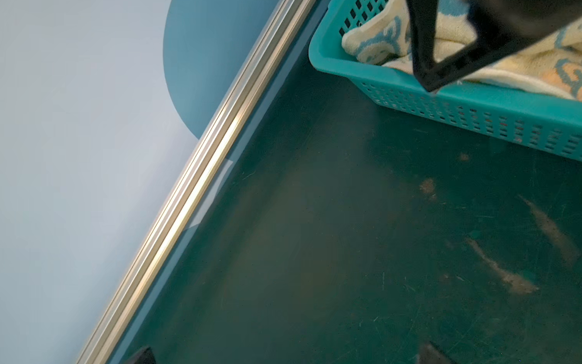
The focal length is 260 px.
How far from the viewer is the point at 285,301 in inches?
12.13

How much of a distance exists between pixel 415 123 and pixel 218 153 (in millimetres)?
259

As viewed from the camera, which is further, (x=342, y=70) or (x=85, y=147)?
(x=85, y=147)

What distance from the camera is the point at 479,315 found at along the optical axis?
8.45 inches

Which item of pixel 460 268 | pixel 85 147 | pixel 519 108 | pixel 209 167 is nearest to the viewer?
pixel 519 108

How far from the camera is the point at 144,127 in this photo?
0.327 metres

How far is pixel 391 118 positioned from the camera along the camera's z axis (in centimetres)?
30.9

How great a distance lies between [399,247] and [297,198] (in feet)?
0.450

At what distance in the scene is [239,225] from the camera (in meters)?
0.385

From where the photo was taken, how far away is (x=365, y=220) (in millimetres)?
288

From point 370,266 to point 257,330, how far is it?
16.1 centimetres

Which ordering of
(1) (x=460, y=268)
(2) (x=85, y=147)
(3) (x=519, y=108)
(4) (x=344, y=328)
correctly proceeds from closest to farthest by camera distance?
(3) (x=519, y=108) < (1) (x=460, y=268) < (4) (x=344, y=328) < (2) (x=85, y=147)

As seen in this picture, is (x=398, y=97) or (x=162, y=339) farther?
(x=162, y=339)

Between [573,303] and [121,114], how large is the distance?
0.450 metres

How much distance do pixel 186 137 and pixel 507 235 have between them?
37.8 centimetres

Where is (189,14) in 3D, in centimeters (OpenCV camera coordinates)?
(-11.8, -18.1, 30.5)

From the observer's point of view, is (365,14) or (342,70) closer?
(342,70)

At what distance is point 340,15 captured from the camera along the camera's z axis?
0.884 feet

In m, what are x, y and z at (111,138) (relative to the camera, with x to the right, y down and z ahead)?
(-0.216, -0.048, 0.309)

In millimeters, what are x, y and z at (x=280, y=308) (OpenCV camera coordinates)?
(-13, 143, 309)

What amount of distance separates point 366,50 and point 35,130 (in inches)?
13.38

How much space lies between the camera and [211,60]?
1.129 feet

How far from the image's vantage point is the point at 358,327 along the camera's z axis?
259 millimetres
